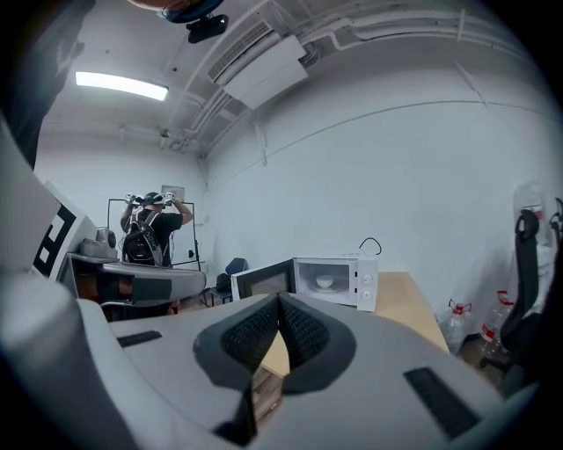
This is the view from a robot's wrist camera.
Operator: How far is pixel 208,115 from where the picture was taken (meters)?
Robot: 1.514 m from the camera.
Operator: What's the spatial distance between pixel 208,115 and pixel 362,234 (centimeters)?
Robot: Straight line: 250.7 cm.
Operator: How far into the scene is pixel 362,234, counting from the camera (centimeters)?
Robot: I'd say 93.5 cm.
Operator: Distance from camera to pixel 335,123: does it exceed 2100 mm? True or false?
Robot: false
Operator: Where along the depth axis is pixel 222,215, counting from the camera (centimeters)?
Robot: Looks like 209.8 cm.
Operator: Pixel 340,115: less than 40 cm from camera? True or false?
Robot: false
